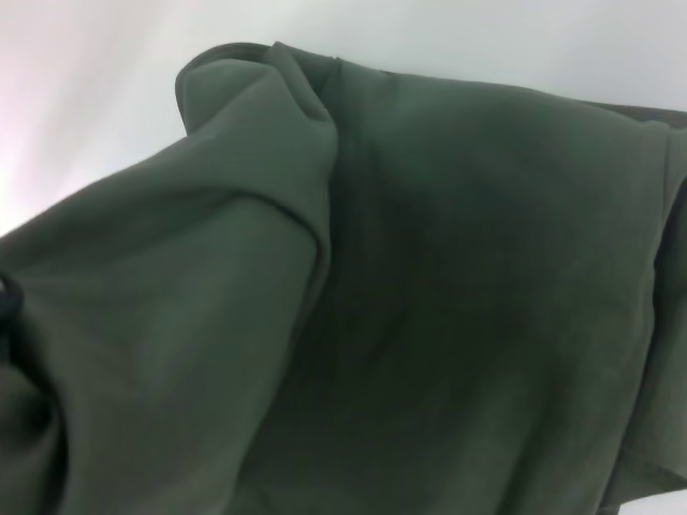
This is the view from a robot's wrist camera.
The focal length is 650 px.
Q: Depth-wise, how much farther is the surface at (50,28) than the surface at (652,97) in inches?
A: 10.6
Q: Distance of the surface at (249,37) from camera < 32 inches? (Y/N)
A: Y.
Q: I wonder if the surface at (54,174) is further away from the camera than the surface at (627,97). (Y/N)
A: Y.
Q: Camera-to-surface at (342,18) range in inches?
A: 14.4
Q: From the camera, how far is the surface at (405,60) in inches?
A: 13.3
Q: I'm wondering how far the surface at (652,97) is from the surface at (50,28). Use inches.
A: 18.7
